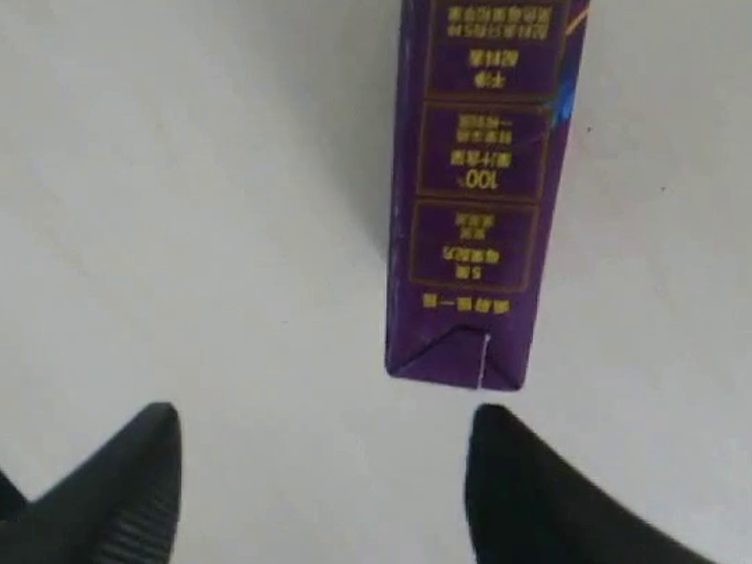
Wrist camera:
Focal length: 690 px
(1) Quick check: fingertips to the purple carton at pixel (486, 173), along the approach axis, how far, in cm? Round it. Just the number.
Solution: 4
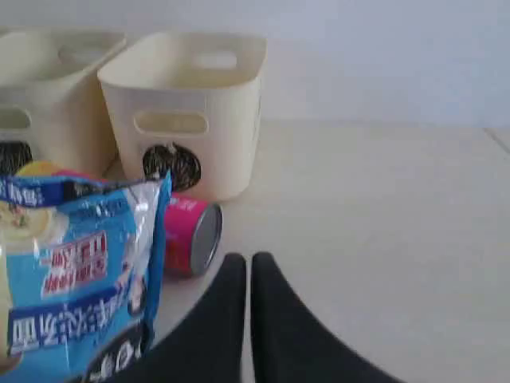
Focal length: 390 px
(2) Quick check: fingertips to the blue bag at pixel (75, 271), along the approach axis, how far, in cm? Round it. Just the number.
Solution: 10
